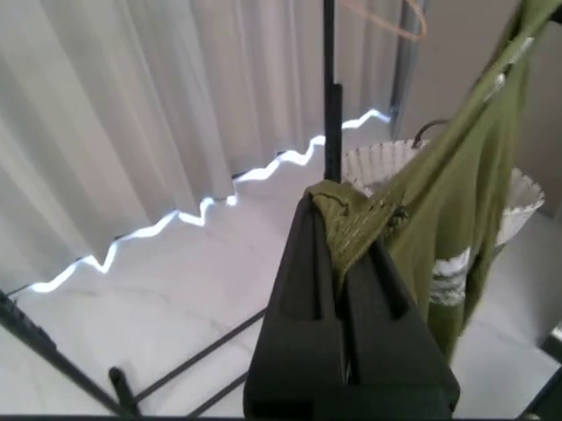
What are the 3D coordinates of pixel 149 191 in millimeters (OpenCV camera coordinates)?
(-510, -74, 1495)

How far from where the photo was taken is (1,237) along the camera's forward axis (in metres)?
1.250

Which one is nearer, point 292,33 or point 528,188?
point 528,188

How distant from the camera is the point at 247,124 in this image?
5.264ft

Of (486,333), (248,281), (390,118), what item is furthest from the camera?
(390,118)

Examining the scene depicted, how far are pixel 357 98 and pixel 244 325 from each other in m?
1.317

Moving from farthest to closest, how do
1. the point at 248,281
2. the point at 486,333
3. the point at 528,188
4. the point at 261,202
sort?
the point at 261,202 → the point at 248,281 → the point at 486,333 → the point at 528,188

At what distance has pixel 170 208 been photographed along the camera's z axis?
160.9cm

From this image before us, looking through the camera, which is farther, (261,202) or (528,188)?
(261,202)

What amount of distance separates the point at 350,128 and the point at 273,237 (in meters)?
0.875

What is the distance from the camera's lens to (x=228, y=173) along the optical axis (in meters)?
1.598

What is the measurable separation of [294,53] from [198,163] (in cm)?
58.0

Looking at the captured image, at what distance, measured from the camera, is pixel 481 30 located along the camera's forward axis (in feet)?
4.550

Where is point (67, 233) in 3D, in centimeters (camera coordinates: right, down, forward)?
(-75.6, 8.2, 136.6)

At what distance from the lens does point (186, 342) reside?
122.8 centimetres

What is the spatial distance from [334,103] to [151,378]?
0.959 meters

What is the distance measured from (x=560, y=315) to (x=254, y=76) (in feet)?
4.429

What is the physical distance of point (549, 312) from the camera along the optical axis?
1169 millimetres

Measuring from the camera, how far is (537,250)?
53.00 inches

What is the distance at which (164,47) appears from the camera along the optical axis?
1216 mm

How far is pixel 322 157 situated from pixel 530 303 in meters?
1.071

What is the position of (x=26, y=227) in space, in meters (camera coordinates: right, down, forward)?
(-0.844, 0.057, 1.280)

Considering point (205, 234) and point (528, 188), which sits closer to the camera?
point (528, 188)
